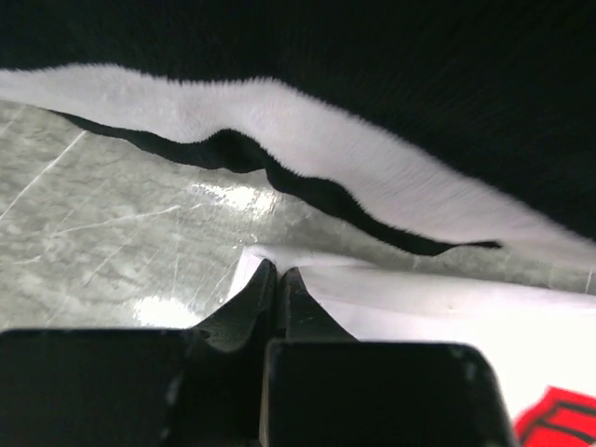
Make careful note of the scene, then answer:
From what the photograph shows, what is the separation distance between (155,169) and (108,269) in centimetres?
7.9

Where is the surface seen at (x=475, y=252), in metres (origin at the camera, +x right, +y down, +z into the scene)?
(0.131, 0.020, 0.265)

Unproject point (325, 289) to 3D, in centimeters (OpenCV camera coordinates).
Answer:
(1.9, 4.3, 24.6)

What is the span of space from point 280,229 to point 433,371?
0.756ft

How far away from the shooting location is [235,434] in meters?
0.063

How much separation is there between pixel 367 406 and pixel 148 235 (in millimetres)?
254

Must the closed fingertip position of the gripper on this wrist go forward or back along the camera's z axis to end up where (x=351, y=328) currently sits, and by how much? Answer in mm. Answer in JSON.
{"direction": "forward", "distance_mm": 101}

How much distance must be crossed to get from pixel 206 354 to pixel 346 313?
215mm

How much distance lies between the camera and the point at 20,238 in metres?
0.256

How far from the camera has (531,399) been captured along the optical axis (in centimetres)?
26.1

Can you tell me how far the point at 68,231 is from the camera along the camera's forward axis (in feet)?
0.843

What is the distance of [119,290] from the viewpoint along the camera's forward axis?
26.0 centimetres

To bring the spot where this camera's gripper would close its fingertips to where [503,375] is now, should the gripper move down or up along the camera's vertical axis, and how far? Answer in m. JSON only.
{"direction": "down", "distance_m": 0.089}

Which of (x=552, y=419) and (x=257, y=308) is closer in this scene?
(x=257, y=308)

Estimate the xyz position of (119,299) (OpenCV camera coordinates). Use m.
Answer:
(-0.127, 0.053, 0.260)

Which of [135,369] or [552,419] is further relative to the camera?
[552,419]

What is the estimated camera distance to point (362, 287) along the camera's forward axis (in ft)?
0.806

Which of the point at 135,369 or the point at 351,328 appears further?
the point at 351,328

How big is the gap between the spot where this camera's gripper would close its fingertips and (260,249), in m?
0.109

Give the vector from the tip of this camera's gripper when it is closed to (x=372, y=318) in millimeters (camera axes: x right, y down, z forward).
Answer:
(57, 46, 100)

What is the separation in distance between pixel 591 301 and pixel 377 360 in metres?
0.305

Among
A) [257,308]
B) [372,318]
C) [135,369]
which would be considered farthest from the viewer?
[372,318]

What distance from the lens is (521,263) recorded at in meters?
0.266

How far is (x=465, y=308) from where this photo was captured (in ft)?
0.818

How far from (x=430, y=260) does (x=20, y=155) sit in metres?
0.302

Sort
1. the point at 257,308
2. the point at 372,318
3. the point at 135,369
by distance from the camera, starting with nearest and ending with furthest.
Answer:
the point at 135,369 → the point at 257,308 → the point at 372,318

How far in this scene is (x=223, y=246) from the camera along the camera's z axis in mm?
260
